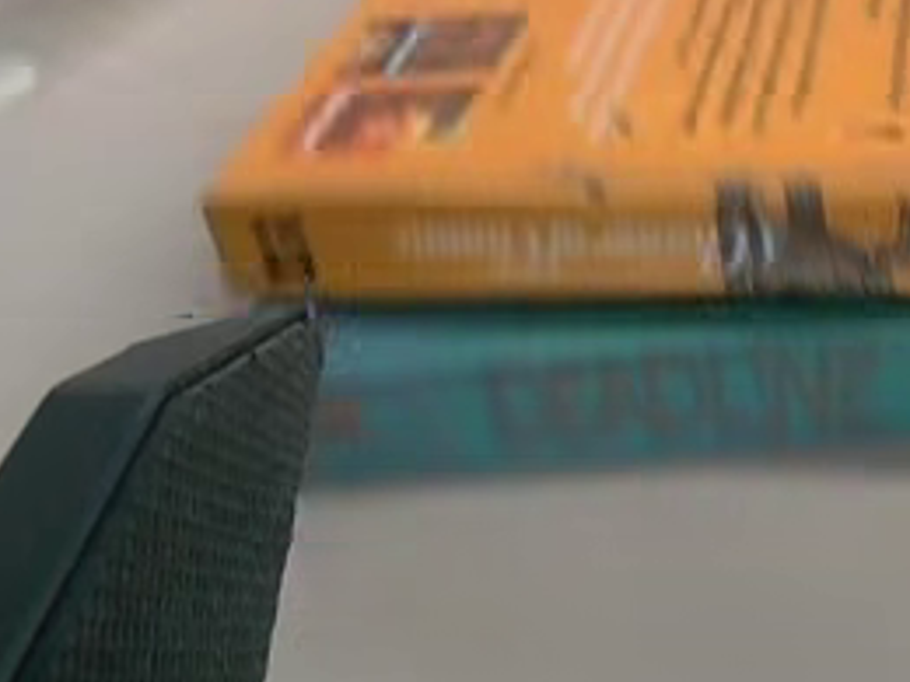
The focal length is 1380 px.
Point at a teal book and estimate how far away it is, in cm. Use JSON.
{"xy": [435, 393], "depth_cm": 29.9}
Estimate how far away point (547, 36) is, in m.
0.351
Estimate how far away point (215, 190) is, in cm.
31.4
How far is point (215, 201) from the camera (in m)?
0.313
